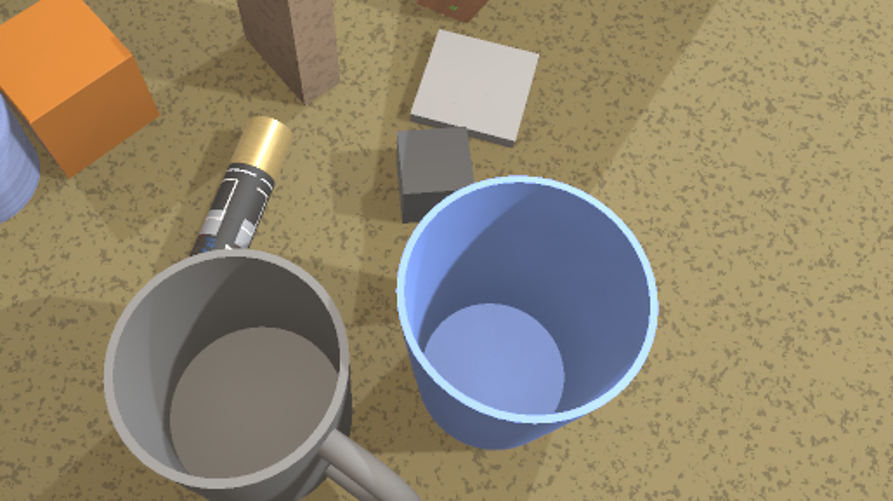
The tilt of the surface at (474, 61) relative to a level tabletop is 0 degrees.
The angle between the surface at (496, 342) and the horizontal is 0 degrees.
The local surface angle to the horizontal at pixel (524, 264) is 84 degrees.
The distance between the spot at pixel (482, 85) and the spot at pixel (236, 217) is 13 cm.
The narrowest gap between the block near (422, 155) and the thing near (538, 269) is 3 cm.
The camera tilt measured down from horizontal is 67 degrees.
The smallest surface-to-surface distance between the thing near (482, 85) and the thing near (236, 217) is 5 cm.
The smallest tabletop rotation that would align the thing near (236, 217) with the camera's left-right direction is 74 degrees.
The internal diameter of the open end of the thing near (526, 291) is 7 cm.
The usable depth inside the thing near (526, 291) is 9 cm.
